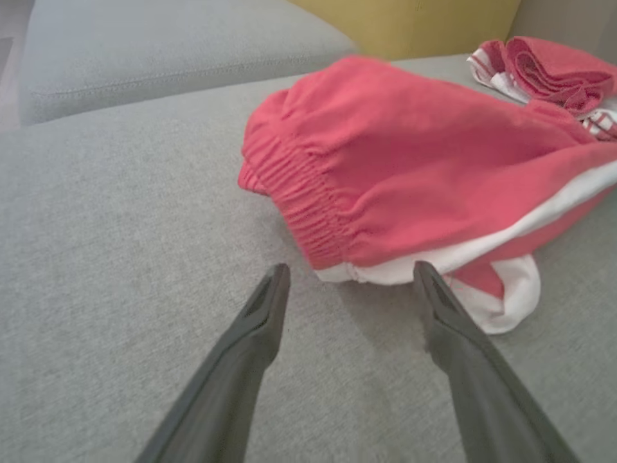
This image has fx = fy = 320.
The z-distance from the camera to pixel 553,256 is 6.7 inches.
The z-distance from the camera to pixel 245,98 is 12.3 inches.
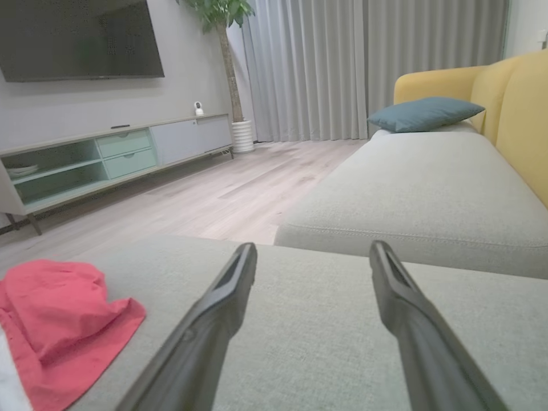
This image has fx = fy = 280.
The z-distance from the camera to pixel 437,78 is 89.6 inches.
The z-distance from the camera to pixel 209,197 is 79.9 inches.
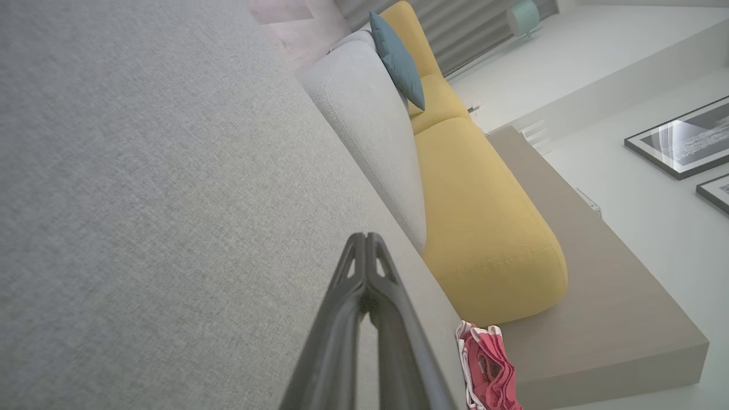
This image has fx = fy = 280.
The z-distance from the camera to pixel 639,377 is 27.7 inches.
The z-distance from the camera to pixel 528,361 is 31.6 inches.
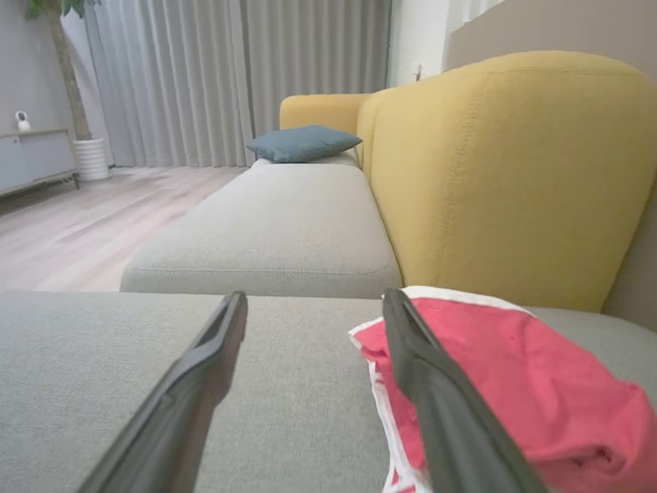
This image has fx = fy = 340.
The z-distance from the camera to pixel 253,263 is 24.6 inches.
The z-distance from the camera to pixel 234,281 is 24.0 inches.
